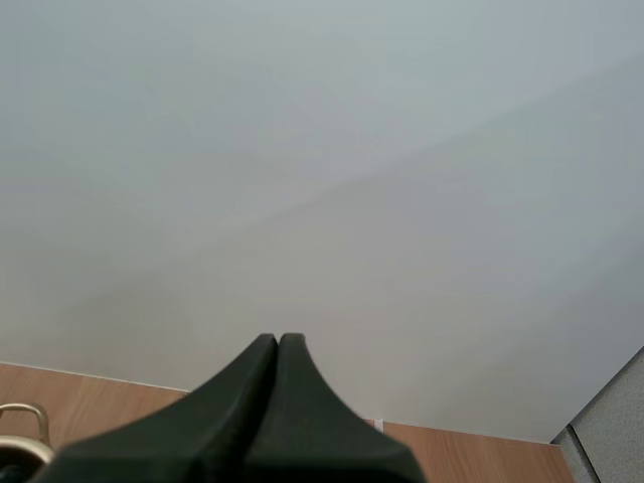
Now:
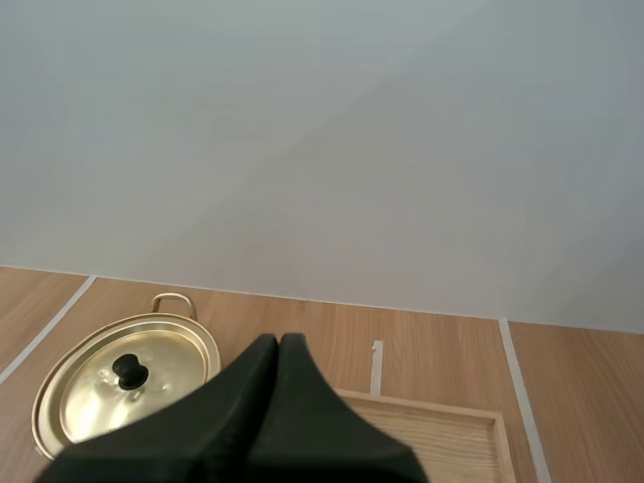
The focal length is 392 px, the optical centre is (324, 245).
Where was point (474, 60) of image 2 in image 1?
[357, 211]
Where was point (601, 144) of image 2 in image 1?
[464, 290]
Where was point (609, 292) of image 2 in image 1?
[469, 402]
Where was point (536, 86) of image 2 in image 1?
[411, 239]
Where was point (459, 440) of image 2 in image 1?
out of view
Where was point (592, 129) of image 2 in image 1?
[457, 278]
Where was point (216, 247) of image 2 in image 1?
[88, 336]
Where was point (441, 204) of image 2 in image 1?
[323, 322]
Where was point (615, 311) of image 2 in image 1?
[474, 417]
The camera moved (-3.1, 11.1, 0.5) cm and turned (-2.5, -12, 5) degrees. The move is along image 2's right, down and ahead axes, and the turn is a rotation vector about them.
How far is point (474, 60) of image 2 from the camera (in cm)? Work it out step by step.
In image 1: (357, 211)
Lens distortion: small
Corrected for the turn = (357, 211) rotated by (2.5, 12, -5) degrees = (439, 185)
Parallax in y = 185 - 60 = 125 px
Pixels from centre = 185 - 245 = -60 px
Depth = (focal length * move down - pixels from centre * move ahead) / parallax = (392 * 11.1 - (-60) * 0.5) / 125 = (4351.2 - (-30)) / 125 = 4381.2 / 125 = 35.0 cm
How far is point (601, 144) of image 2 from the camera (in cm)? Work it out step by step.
In image 1: (464, 290)
Lens distortion: small
Corrected for the turn = (464, 290) rotated by (2.5, 12, -5) degrees = (568, 259)
Parallax in y = 259 - 144 = 115 px
Pixels from centre = 259 - 245 = 14 px
Depth = (focal length * move down - pixels from centre * move ahead) / parallax = (392 * 11.1 - 14 * 0.5) / 115 = (4351.2 - 7) / 115 = 4344.2 / 115 = 37.8 cm
